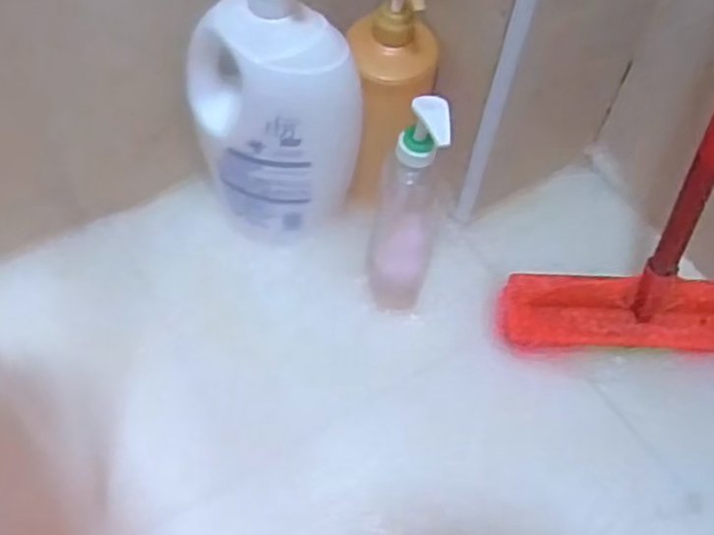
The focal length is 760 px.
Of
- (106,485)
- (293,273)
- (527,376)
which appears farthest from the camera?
(293,273)

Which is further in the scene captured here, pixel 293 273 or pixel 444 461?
pixel 293 273

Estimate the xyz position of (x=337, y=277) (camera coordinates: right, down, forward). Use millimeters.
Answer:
(-18, 10, 716)

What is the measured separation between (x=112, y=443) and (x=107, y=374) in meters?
0.058

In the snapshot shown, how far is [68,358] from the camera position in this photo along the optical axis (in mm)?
624

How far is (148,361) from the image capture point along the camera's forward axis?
644 mm

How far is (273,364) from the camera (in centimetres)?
65.7

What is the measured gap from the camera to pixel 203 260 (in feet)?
2.352

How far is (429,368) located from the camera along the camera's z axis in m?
0.657

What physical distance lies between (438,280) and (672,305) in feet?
0.674

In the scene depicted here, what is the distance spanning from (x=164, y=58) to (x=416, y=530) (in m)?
0.425

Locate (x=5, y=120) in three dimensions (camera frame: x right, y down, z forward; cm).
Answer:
(-26.9, -11.2, 58.0)

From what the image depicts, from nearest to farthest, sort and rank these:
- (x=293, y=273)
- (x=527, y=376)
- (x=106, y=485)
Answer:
(x=106, y=485) < (x=527, y=376) < (x=293, y=273)

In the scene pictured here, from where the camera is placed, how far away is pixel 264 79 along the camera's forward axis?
56.8cm

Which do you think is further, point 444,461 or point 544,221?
point 544,221

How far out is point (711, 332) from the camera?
0.633 m

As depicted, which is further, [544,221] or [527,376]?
[544,221]

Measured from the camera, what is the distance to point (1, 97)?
56.9cm

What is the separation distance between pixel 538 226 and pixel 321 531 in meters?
0.363

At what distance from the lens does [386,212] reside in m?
0.646

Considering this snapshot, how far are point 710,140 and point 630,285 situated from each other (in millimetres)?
141

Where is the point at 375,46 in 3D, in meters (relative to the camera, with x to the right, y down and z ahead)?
(0.015, -0.186, 0.639)

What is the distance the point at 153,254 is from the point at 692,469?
508 mm
